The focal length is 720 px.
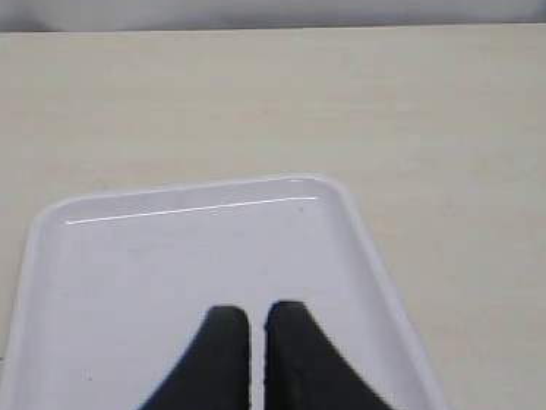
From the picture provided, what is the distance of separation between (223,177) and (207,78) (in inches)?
5.56

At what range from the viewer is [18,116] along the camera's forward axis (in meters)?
0.529

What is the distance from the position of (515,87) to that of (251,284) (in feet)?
0.988

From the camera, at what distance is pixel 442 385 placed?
33.9cm

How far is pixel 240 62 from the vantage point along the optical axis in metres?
0.604

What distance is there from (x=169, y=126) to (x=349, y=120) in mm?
131

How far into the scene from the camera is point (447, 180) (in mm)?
470

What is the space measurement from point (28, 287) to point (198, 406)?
1.025 feet

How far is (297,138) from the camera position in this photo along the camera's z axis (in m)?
0.508

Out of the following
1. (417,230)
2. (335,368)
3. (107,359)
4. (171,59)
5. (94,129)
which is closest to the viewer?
(335,368)

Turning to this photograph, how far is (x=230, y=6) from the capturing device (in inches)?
25.20

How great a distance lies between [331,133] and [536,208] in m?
0.144

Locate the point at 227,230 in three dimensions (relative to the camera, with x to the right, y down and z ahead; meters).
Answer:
(-0.027, 0.015, 0.427)

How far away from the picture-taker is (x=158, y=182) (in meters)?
0.465

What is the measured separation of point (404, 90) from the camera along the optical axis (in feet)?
1.857

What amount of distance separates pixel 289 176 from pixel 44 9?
1.061 feet

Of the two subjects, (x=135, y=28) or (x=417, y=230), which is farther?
(x=135, y=28)

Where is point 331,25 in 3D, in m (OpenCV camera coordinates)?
(0.053, -0.163, 0.656)

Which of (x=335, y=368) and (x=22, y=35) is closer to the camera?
(x=335, y=368)

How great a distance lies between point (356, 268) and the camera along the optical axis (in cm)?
39.8

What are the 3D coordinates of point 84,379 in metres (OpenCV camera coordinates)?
(-0.089, 0.082, 0.337)

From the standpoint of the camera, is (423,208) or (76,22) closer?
(423,208)

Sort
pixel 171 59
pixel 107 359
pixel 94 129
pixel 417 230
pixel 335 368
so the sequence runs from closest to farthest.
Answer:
pixel 335 368 → pixel 107 359 → pixel 417 230 → pixel 94 129 → pixel 171 59
